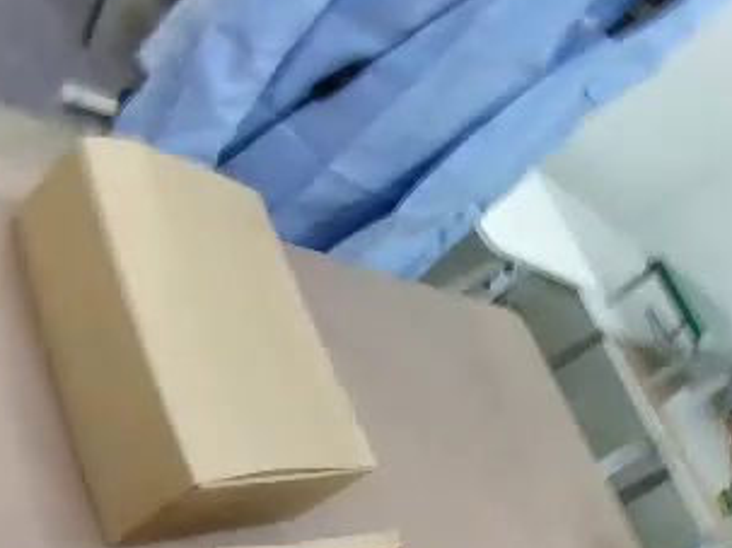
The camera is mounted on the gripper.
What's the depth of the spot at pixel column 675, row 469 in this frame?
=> It's roughly 74.7 in from the lens.
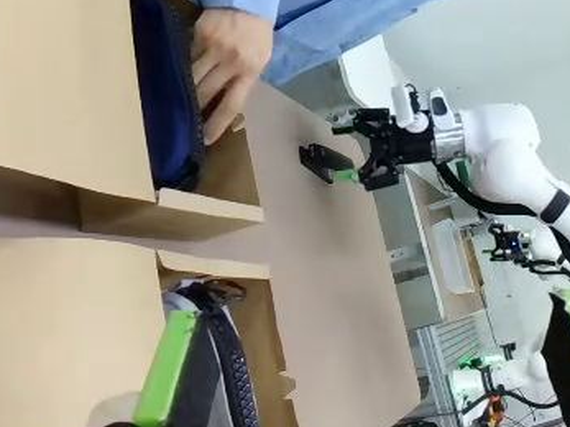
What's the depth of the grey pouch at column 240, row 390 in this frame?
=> It's roughly 18.7 in from the lens.
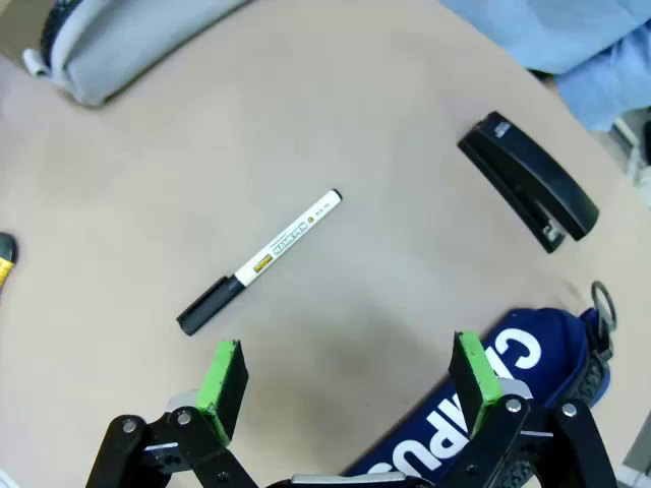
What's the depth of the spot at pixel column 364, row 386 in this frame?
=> It's roughly 9.5 in from the lens.
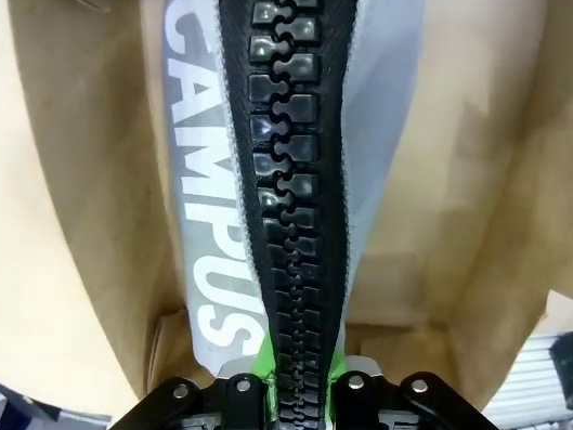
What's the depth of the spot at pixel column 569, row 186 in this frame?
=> It's roughly 4.8 in from the lens.
